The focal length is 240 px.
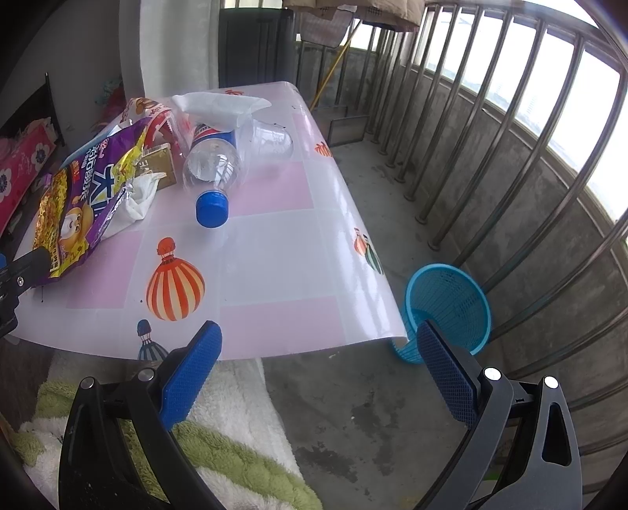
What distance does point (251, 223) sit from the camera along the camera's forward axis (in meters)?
0.24

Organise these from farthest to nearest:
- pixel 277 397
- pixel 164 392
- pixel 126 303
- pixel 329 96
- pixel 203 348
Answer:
pixel 329 96 > pixel 277 397 > pixel 126 303 > pixel 203 348 > pixel 164 392

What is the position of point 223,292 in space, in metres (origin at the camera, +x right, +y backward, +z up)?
(-0.076, -0.188, -0.028)

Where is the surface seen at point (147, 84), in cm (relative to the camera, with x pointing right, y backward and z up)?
(-70.5, -62.1, 72.8)

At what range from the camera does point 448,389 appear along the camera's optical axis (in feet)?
0.23

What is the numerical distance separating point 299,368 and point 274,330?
47.7 cm

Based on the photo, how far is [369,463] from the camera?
0.44 metres

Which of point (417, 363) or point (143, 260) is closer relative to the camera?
point (143, 260)

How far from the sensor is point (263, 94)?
51.7 centimetres

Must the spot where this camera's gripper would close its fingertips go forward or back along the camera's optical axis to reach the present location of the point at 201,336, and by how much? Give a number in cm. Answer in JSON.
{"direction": "back", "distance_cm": 4.1}

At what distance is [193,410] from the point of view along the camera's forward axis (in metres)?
0.17

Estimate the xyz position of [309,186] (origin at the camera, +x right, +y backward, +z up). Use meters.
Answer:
(-0.007, -0.280, 0.086)

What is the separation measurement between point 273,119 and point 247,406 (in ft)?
1.51

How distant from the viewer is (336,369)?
1.951ft

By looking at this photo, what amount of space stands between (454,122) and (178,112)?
975mm

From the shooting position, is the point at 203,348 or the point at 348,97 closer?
the point at 203,348

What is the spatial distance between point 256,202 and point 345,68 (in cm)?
161.4

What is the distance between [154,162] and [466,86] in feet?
3.29

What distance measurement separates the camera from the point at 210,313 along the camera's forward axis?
17.6 cm

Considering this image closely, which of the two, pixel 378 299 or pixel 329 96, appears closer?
pixel 378 299

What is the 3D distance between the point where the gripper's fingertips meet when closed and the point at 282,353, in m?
0.05

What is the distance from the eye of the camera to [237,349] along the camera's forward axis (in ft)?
0.53

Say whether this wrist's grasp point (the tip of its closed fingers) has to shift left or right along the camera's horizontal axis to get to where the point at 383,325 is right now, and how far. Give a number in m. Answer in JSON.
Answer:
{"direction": "right", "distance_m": 0.054}

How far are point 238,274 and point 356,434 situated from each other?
1.802 feet

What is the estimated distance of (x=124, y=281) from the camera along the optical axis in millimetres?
180

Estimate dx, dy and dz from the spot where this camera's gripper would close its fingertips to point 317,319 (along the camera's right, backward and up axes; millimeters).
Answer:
(0, -53, -10)

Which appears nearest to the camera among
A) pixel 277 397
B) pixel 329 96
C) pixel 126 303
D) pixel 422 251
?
pixel 126 303
